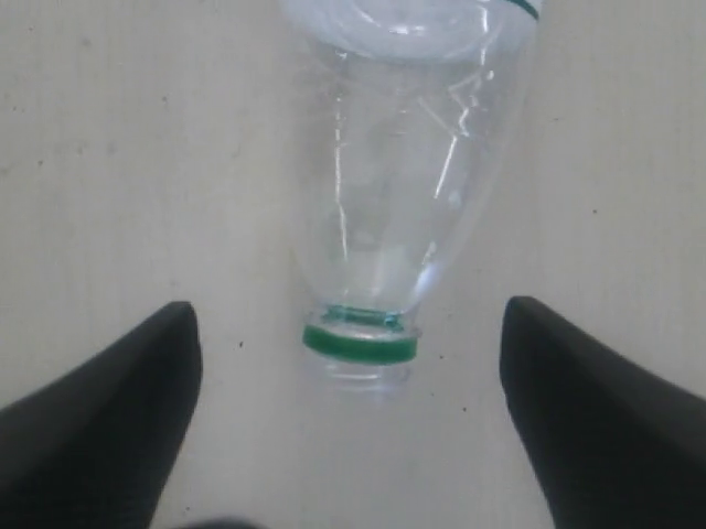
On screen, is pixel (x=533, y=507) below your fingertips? yes
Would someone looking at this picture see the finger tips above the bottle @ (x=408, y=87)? no
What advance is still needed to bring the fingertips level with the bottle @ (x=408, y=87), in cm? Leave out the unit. 8.3
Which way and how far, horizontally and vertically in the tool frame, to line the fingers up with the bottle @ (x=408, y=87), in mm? right by 17, up by 56
